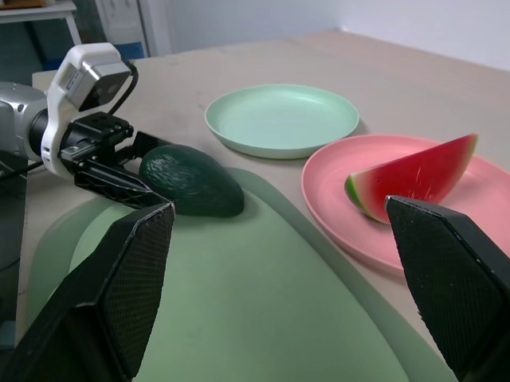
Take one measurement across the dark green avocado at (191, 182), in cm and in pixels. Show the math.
True size ≈ 8.4 cm
Edges: (155, 148), (228, 217)
Size in the image = √((228 - 155)² + (217 - 148)²) = 100 px
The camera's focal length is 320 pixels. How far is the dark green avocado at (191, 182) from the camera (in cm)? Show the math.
Distance from the camera = focal length · true size / size in the image = 320 · 8.4 / 100 = 26.9 cm
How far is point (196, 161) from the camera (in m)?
0.260
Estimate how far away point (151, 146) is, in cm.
31.7
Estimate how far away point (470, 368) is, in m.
0.064
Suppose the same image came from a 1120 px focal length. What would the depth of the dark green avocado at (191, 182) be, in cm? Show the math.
Distance from the camera = focal length · true size / size in the image = 1120 · 8.4 / 100 = 94.1 cm
